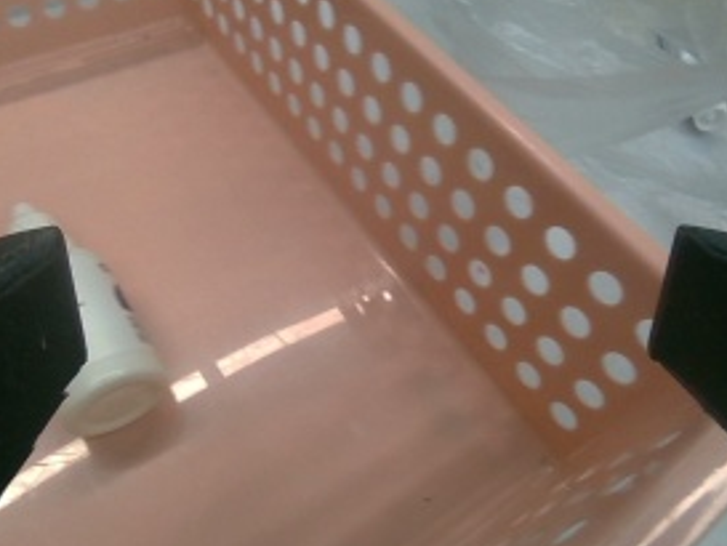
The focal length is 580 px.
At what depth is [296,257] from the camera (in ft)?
0.695

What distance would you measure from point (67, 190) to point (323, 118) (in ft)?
0.334

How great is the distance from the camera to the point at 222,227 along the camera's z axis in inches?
8.49

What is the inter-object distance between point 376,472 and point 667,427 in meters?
0.081

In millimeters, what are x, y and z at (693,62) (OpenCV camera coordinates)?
(159, -102, 287)

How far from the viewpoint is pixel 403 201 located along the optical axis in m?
0.191

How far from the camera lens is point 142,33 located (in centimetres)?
26.9

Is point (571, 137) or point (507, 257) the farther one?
point (571, 137)

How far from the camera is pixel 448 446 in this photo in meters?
0.180

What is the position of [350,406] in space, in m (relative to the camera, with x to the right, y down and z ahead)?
(-0.004, 0.042, 0.183)

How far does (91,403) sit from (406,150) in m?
0.115

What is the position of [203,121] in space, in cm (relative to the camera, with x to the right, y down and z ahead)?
(-6.8, -6.5, 24.5)

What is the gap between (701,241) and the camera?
7.8 centimetres

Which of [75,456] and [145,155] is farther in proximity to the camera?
[145,155]

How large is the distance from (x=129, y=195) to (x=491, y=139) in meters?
0.142

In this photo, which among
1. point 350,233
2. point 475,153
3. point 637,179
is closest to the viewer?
point 475,153

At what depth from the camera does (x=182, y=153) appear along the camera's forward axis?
23.4 cm

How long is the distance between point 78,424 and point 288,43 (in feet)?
0.480

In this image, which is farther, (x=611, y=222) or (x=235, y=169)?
(x=235, y=169)

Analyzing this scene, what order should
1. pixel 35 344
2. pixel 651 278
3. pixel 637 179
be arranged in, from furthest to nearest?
1. pixel 637 179
2. pixel 651 278
3. pixel 35 344

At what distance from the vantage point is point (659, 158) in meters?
0.265

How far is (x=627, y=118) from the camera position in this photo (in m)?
0.277

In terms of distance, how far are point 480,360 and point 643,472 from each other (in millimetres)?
84
